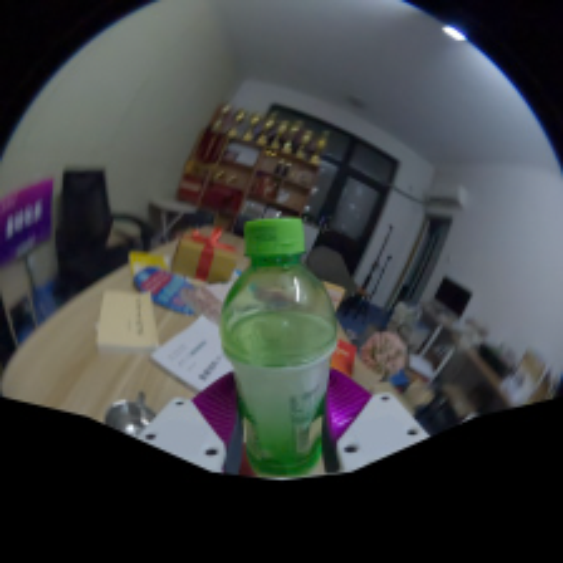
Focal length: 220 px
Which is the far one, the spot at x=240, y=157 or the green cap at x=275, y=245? The spot at x=240, y=157
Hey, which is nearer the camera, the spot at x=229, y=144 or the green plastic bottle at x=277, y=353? The green plastic bottle at x=277, y=353
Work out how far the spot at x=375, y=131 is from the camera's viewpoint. 2.66 m
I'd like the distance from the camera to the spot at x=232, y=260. 0.68 m
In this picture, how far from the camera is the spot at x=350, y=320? 3.01 m
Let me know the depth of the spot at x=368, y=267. 3.48 m
